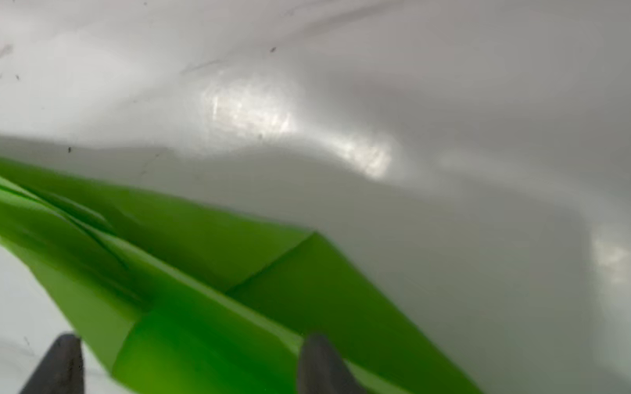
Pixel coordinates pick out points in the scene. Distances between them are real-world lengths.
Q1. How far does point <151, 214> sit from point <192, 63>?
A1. roughly 4.7 centimeters

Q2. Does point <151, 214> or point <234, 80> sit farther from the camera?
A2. point <151, 214>

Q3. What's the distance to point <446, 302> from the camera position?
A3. roughly 13.1 centimeters

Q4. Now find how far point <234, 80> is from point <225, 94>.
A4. roughly 0.5 centimeters

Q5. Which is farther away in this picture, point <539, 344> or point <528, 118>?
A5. point <539, 344>

